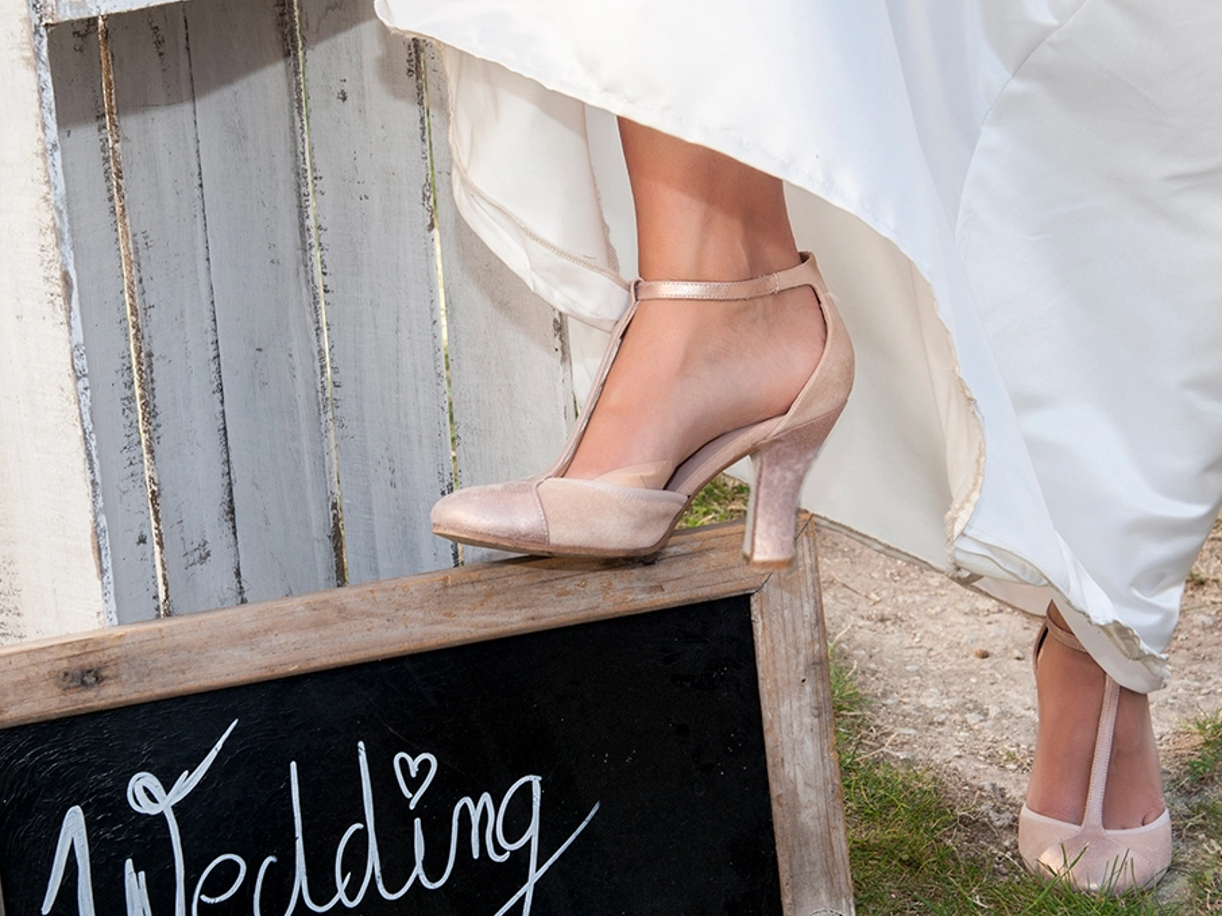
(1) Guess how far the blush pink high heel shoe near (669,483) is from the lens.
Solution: 53.3 in.
